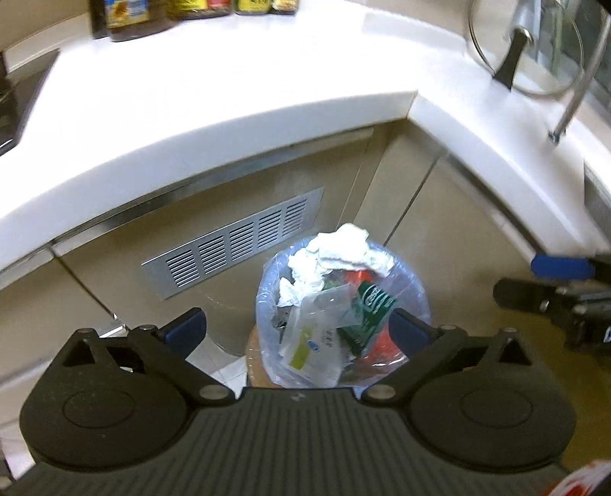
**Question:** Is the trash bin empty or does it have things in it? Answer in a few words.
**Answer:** It has trash in it.

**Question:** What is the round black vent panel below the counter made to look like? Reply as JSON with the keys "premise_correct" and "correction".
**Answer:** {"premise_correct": false, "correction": "The vent panel below the counter is a long silver rectangle with slots, not round and black."}

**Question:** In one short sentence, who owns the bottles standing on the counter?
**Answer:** The photo can't show who owns the bottles.

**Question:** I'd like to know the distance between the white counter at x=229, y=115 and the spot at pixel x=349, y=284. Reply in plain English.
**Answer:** approx 265 millimeters

